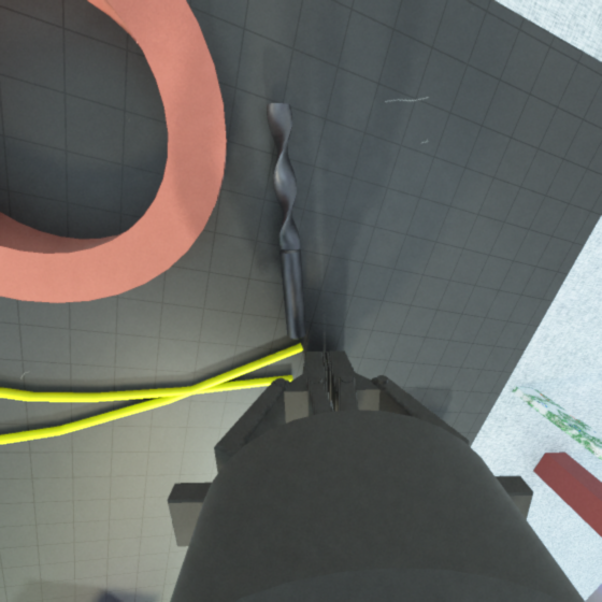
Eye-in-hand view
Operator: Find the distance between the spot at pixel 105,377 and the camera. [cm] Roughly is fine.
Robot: It's 14 centimeters away.
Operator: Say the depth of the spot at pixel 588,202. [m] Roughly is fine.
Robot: Looks like 0.16 meters.
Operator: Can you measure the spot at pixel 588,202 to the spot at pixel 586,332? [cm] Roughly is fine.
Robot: Looks like 197 centimeters.
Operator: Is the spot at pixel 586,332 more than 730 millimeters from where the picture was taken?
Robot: yes
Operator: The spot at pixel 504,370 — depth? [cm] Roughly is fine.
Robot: 20 centimeters or so.
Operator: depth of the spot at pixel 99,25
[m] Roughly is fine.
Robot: Around 0.09 meters.
